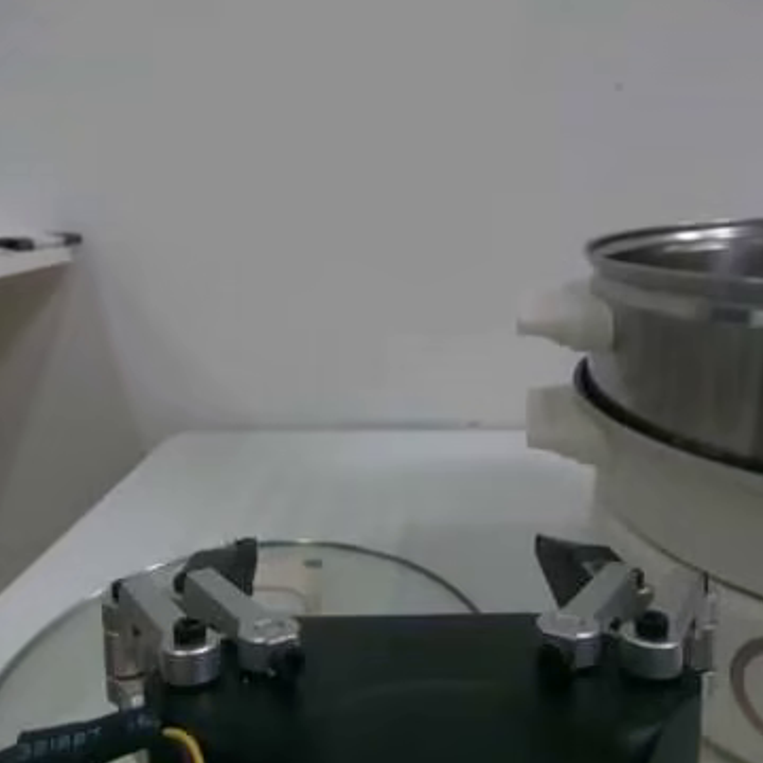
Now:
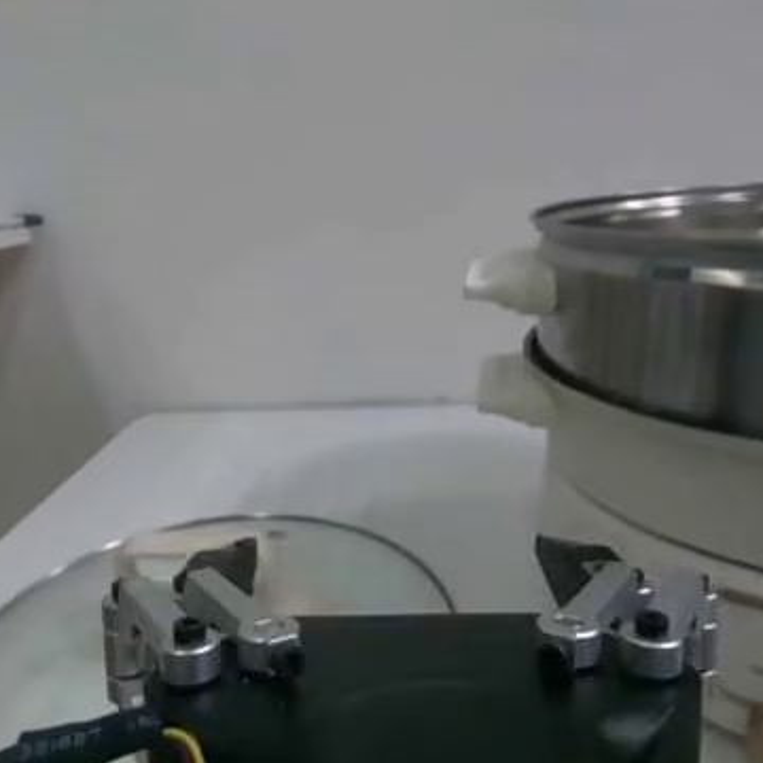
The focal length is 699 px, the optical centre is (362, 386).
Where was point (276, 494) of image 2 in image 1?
[313, 519]
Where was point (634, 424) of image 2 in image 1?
[697, 468]
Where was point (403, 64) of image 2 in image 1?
[444, 89]
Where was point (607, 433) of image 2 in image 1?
[666, 474]
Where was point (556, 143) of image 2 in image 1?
[596, 168]
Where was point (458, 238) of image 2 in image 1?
[496, 262]
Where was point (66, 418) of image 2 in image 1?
[99, 435]
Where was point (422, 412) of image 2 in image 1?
[456, 436]
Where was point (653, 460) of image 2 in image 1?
[716, 505]
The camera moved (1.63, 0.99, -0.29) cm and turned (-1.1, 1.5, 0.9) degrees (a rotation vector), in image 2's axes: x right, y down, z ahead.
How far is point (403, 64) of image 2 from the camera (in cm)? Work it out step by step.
Match in image 1: (444, 89)
Lens distortion: small
Without the rotation = (444, 89) rotated by (1.1, -1.5, -0.9) degrees = (421, 73)
Parallax in x = 421 - 403 = 18 px
Pixels from centre = 421 - 362 = 59 px
Depth = (focal length · move right - pixels from centre · move ahead) / parallax = (699 · 1.63 - 59 · (-0.29)) / 18 = (1139.37 - (-17.11)) / 18 = 1156.48 / 18 = 64.2 cm
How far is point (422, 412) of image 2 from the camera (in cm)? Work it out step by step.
Match in image 1: (456, 436)
Lens distortion: small
Without the rotation = (456, 436) rotated by (1.1, -1.5, -0.9) degrees = (438, 421)
Parallax in x = 438 - 422 = 16 px
Pixels from centre = 438 - 362 = 76 px
Depth = (focal length · move right - pixels from centre · move ahead) / parallax = (699 · 1.63 - 76 · (-0.29)) / 16 = (1139.37 - (-22.04)) / 16 = 1161.41 / 16 = 72.6 cm
